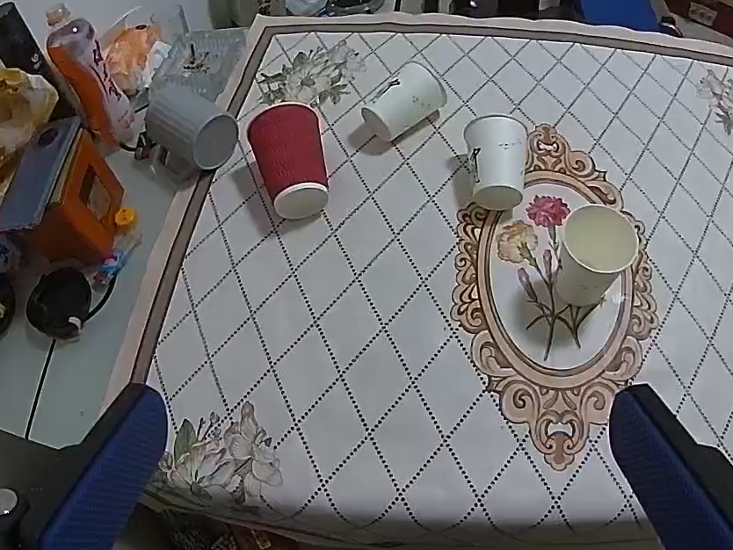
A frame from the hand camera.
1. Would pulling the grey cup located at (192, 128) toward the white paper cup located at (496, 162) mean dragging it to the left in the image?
No.
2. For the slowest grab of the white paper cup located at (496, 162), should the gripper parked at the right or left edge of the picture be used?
Left.
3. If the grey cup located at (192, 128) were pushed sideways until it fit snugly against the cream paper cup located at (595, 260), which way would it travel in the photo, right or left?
Right.
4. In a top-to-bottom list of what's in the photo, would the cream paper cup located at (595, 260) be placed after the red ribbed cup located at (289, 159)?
Yes.
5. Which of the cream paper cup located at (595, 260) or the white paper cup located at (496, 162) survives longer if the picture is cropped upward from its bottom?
The white paper cup.
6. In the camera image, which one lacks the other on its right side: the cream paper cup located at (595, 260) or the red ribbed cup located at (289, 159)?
The cream paper cup.
